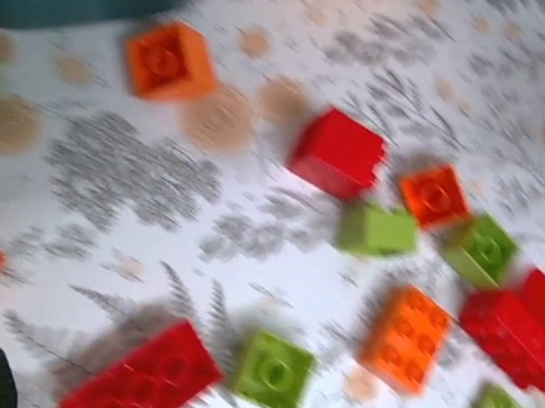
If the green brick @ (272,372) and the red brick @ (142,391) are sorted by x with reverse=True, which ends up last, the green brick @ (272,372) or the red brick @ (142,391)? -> The red brick.
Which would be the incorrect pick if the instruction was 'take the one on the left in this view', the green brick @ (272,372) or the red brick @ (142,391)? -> The green brick.
